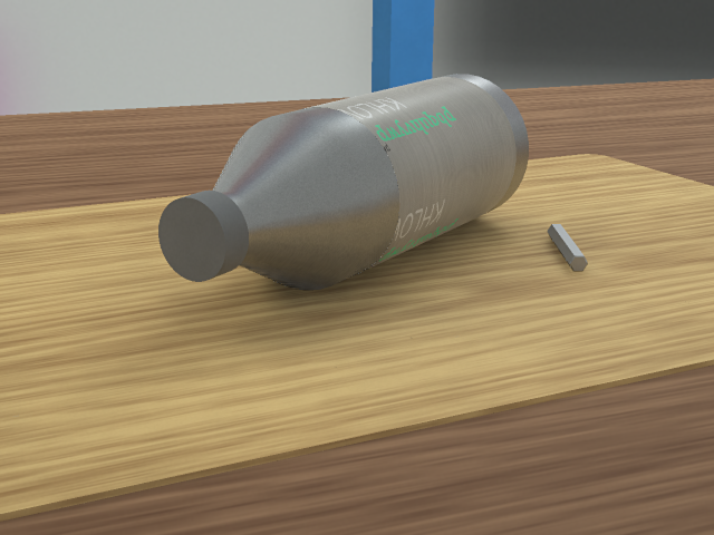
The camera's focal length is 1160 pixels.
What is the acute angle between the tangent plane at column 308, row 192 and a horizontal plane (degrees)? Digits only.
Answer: 64
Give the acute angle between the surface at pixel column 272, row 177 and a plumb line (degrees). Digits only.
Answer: 50
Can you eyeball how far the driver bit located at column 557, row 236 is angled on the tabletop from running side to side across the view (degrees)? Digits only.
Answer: 89
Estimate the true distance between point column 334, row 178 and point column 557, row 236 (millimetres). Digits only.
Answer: 138
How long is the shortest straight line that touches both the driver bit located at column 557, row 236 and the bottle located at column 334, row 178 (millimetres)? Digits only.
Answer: 27
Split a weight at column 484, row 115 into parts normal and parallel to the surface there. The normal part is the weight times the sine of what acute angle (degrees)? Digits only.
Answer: 40
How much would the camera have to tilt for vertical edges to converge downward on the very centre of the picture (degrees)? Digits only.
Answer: 73
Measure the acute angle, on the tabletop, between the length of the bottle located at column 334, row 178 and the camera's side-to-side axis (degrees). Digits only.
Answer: 58
